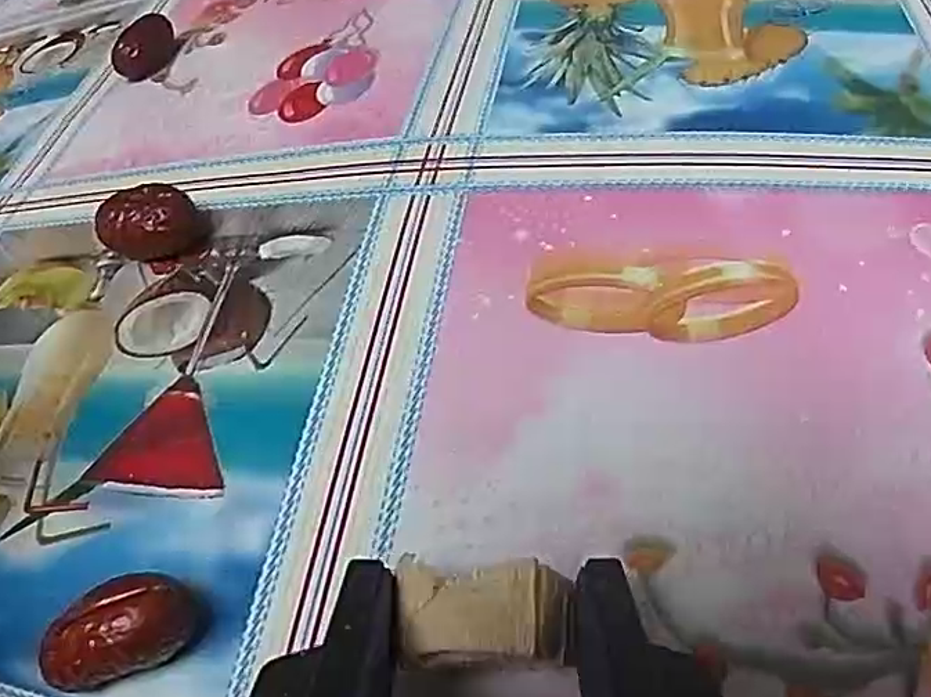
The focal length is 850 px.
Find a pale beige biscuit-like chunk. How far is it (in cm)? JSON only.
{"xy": [489, 616], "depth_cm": 11.2}
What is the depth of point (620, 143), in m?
0.200
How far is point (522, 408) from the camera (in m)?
0.156
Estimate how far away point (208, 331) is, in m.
0.183
